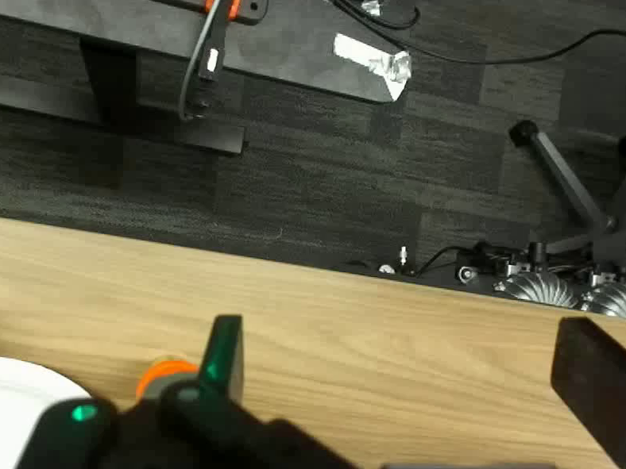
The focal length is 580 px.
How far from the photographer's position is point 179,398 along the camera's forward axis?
11.1 centimetres

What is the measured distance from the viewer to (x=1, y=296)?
0.419 metres

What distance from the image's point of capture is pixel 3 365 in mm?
400

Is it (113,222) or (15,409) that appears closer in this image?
(15,409)

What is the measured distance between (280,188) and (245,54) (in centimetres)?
100.8

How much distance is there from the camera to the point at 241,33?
553 mm

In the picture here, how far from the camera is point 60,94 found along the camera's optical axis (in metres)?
1.347

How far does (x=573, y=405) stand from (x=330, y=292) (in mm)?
345

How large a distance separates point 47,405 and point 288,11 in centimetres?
40.9

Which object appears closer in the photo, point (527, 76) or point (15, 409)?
point (15, 409)

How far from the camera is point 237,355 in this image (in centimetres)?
13.5

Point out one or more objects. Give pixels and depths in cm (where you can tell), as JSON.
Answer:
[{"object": "orange-lidded tub", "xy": [163, 372]}, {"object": "desk", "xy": [384, 348], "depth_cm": 50.6}]

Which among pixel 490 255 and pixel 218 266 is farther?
pixel 490 255

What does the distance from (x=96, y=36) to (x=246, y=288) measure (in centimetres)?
26.0

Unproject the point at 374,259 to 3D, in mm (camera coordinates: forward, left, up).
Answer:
(1638, -171, -72)

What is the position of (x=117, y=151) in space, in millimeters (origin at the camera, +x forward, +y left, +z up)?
(1444, 489, 208)

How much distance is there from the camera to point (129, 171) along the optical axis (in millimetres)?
1453

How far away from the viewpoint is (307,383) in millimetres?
488
